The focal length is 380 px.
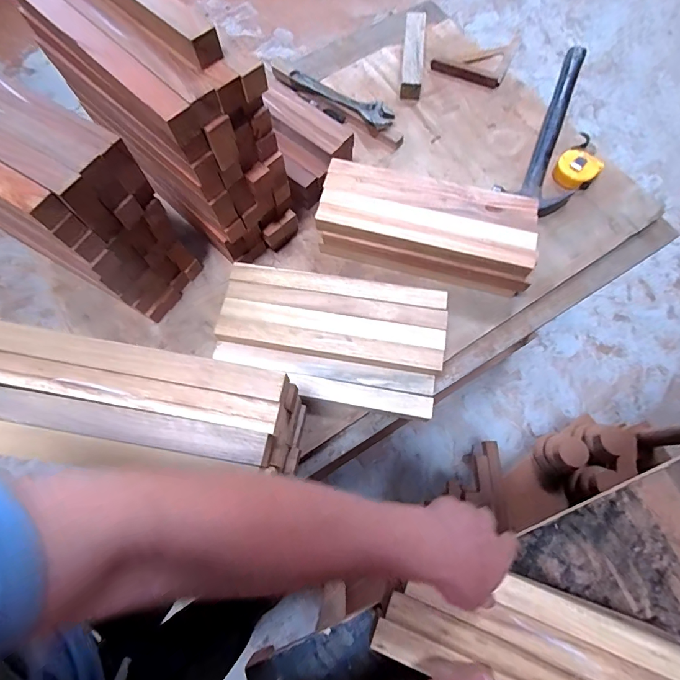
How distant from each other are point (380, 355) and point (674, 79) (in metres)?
2.238

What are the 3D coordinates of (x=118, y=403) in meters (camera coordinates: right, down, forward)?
(-0.213, 0.061, 0.367)

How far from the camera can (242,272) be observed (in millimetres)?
580

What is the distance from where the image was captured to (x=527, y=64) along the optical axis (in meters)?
1.784

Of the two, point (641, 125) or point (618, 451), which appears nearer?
point (618, 451)

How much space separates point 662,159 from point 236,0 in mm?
2170

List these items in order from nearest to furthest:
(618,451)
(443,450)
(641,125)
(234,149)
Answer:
1. (234,149)
2. (618,451)
3. (443,450)
4. (641,125)

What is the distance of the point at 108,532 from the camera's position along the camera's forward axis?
201 millimetres

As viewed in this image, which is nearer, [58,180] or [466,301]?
[58,180]

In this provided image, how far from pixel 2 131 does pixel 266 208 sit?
301mm

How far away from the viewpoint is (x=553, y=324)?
1.357m

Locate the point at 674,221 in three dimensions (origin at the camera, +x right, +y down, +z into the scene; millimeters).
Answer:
(1288, -455, 1470)

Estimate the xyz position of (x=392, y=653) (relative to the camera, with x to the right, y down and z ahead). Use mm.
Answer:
(54, 325, 396)

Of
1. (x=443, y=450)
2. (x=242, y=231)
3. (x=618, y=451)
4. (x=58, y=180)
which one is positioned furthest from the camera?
(x=443, y=450)

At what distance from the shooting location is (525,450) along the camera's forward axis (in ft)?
3.998

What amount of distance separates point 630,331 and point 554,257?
38.31 inches

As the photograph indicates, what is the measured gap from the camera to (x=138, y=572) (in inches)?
8.21

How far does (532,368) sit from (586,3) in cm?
191.4

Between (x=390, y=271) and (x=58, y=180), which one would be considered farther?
(x=390, y=271)

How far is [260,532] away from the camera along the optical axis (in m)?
0.232

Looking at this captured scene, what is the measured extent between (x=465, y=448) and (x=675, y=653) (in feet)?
2.727

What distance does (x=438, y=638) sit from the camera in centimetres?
40.1

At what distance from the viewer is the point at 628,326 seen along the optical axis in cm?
134.9
